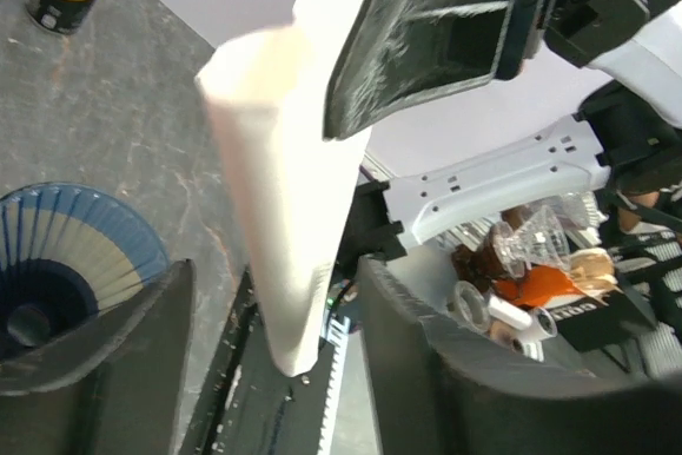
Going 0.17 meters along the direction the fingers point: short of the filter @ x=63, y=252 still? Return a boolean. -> false
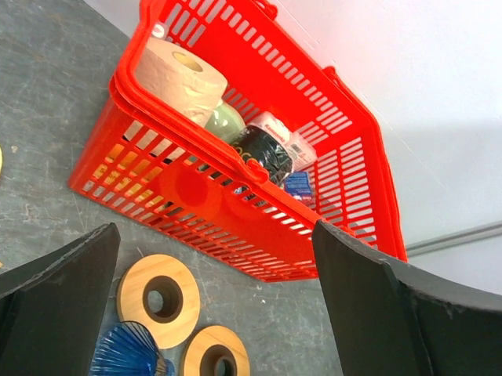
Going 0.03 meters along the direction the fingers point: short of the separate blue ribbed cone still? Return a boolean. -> false
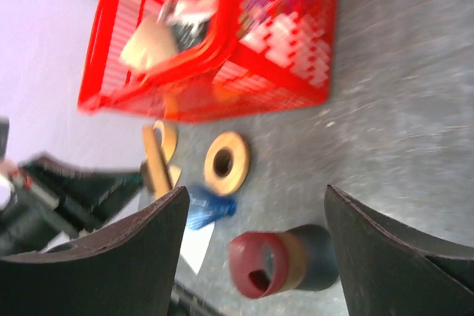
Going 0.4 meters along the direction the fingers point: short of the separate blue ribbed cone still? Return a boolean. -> false
